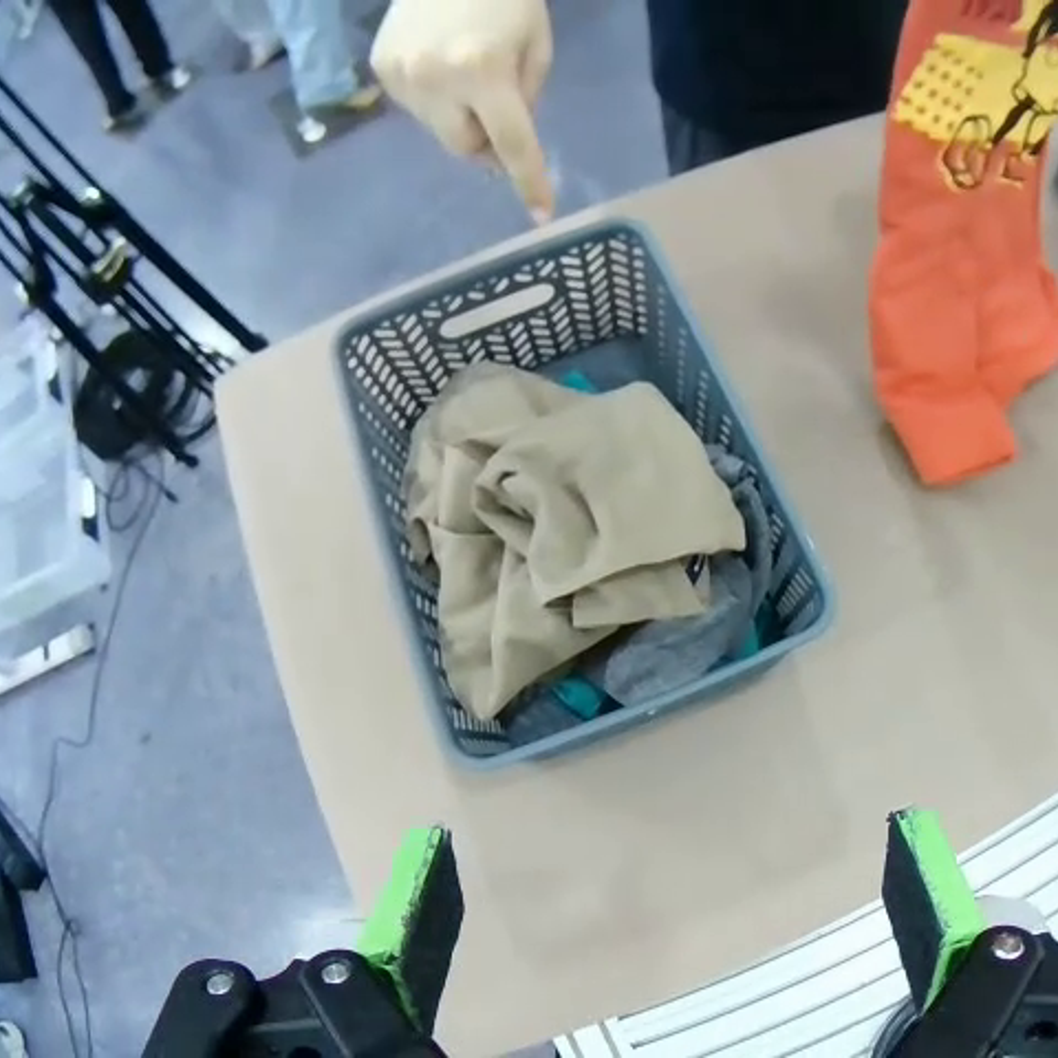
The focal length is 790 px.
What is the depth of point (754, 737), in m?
0.522
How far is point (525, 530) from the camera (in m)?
0.420
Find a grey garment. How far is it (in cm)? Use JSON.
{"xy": [662, 655], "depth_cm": 45.9}
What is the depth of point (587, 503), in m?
0.402
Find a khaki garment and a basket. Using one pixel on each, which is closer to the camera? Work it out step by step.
Khaki garment: pixel (563, 505), depth ≈ 40.2 cm
Basket: pixel (591, 292), depth ≈ 55.1 cm
Depths: 40.2 < 55.1
Closer: khaki garment
